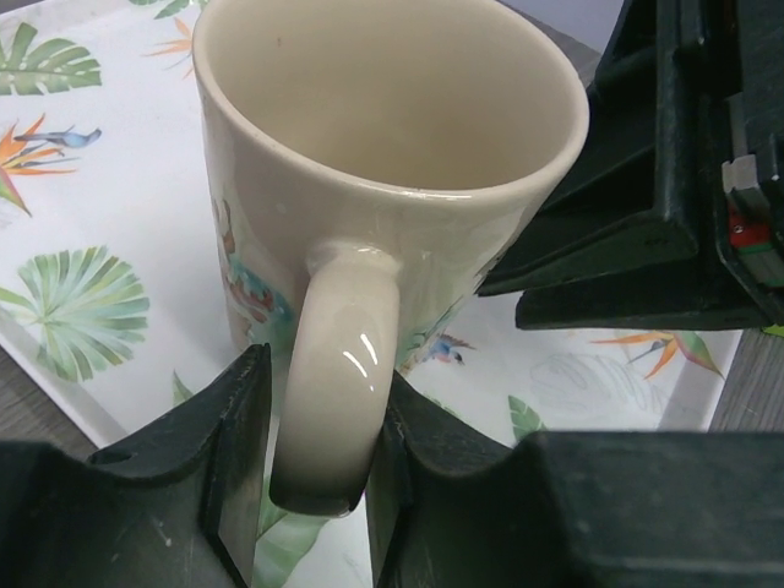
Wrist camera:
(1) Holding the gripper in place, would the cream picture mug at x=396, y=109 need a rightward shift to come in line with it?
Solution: No.
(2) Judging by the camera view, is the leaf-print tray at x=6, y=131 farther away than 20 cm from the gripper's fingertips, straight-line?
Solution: Yes.
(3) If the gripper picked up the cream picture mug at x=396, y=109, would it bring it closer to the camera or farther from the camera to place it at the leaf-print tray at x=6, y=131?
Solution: farther
